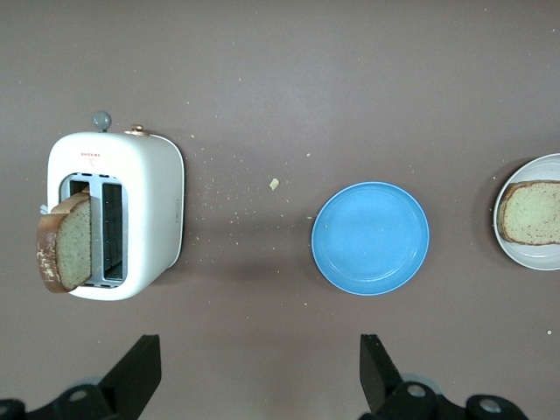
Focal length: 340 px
Panning which way, left or right, would carry the toaster out of view before it ever reaches the centre?
A: right B: left
Answer:
A
Which way should the toaster slide to reach the farther side edge of the photo, right or left?
A: left B: right
Answer:
B
